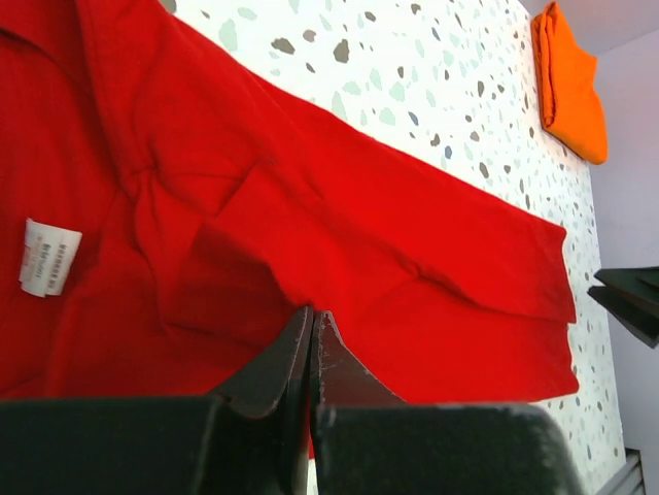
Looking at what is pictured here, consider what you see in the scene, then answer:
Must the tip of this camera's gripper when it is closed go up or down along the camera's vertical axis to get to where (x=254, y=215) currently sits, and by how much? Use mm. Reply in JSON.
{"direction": "up", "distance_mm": 44}

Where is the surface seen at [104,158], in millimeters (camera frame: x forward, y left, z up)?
(180, 105, 42)

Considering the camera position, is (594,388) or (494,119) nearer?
(494,119)

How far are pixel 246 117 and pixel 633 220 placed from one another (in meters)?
0.758

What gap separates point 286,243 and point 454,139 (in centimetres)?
25.7

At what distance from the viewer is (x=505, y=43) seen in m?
0.531

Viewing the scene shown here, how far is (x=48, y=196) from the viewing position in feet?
0.541

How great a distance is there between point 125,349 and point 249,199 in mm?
93

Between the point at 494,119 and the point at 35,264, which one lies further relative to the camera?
the point at 494,119

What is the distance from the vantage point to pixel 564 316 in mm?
516

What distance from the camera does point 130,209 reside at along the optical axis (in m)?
0.183

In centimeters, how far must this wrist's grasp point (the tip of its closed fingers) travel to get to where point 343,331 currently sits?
10.4

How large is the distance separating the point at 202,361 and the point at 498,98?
472 mm

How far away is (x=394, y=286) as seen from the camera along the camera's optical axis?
0.283 meters

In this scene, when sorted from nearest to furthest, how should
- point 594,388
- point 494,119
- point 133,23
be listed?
point 133,23, point 494,119, point 594,388

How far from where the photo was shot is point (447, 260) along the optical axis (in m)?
0.357

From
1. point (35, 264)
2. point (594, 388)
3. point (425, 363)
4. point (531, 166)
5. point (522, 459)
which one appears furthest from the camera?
point (594, 388)

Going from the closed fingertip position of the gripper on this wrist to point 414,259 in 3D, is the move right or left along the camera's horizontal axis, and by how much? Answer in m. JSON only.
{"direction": "right", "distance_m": 0.067}

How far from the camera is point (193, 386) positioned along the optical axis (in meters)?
0.181

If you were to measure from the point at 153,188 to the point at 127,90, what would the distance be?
0.043m

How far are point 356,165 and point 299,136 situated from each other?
0.204 ft

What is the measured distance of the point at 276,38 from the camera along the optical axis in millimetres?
265

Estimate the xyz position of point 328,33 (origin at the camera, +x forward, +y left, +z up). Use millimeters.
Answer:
(301, 5, 164)

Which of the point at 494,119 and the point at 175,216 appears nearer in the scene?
the point at 175,216

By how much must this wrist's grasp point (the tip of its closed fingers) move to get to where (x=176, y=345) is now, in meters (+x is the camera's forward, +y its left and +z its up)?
(0.033, 0.064, -0.019)

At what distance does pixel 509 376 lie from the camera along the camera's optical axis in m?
0.408

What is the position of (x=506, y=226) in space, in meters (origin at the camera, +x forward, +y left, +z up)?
(0.449, -0.191, 0.027)
